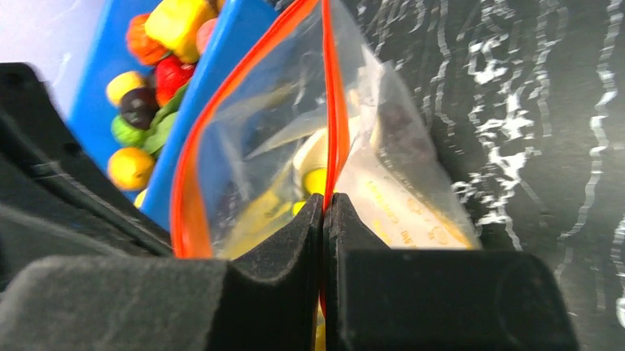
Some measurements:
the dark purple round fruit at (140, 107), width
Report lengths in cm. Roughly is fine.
I'd estimate 5 centimetres.
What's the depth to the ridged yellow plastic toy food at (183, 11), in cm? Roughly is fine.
46 centimetres or so.
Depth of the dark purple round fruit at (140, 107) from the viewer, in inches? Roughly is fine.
20 inches, roughly.
